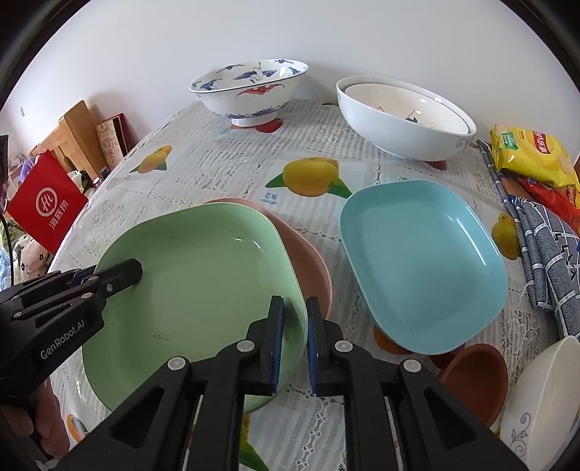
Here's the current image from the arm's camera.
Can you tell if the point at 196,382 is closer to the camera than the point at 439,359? yes
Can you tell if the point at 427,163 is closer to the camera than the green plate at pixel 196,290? no
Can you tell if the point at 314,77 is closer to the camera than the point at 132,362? no
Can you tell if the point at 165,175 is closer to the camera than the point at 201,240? no
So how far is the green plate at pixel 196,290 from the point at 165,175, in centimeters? about 19.1cm
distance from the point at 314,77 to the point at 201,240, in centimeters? about 36.0cm
